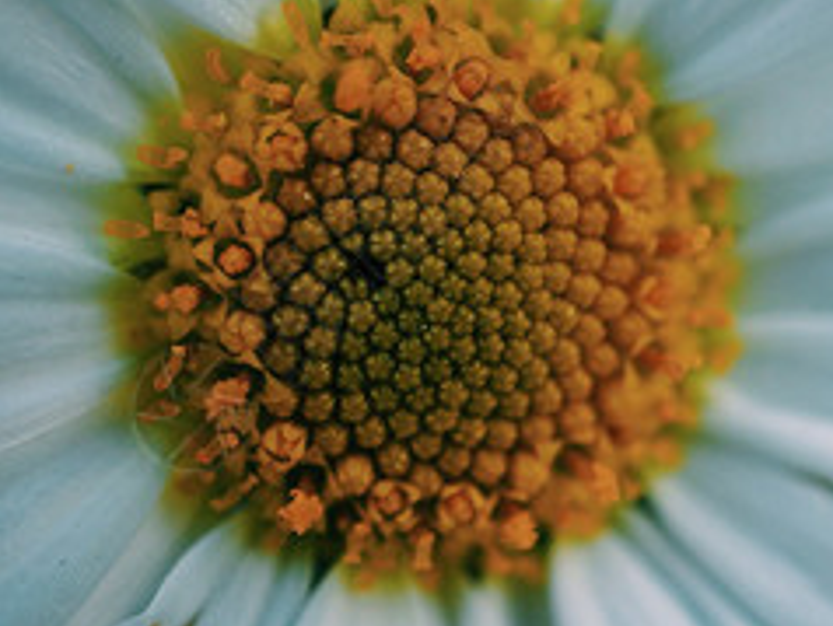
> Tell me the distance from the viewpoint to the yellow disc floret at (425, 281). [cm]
6.3 cm
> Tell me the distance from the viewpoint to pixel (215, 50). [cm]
6.3 cm
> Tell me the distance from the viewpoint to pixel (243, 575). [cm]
6.3 cm
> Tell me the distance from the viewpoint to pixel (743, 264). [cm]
6.8 cm
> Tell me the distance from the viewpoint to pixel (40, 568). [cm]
5.9 cm
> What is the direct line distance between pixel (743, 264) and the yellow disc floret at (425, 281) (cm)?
1.0 cm
